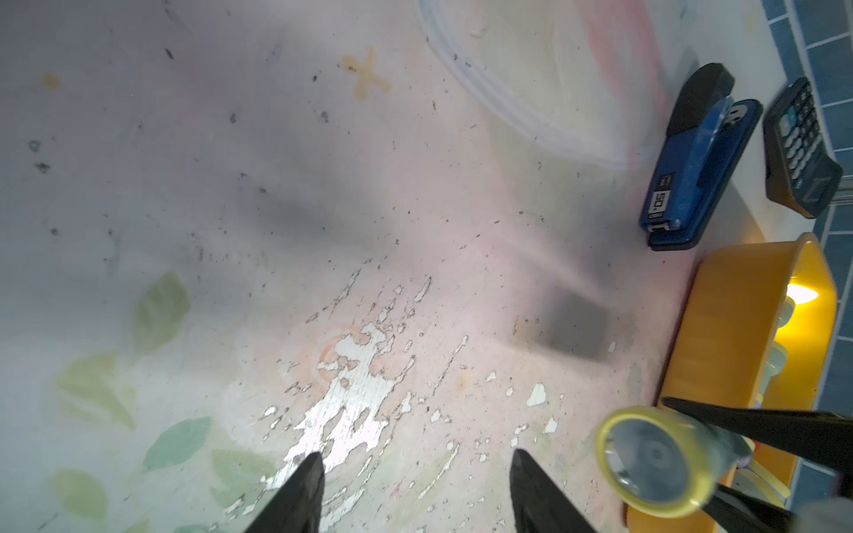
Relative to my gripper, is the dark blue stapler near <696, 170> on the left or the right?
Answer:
Right
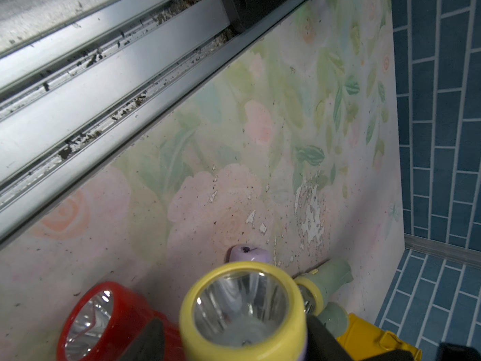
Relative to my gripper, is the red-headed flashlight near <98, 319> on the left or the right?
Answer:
Left
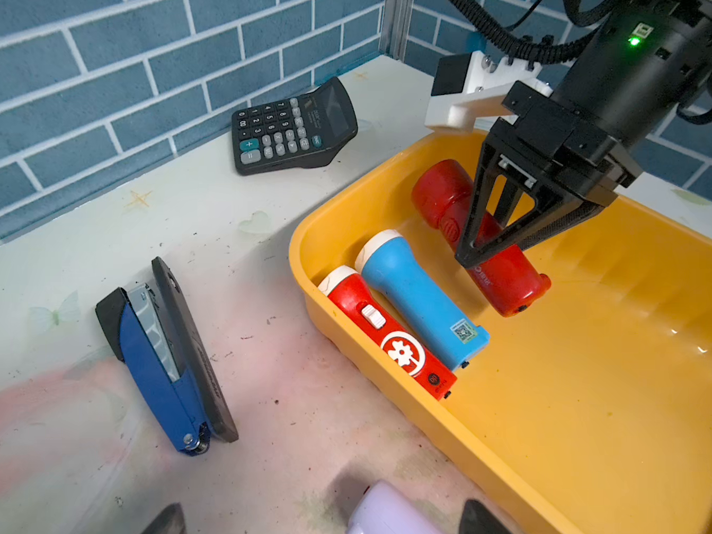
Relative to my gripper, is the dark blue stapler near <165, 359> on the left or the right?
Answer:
Left
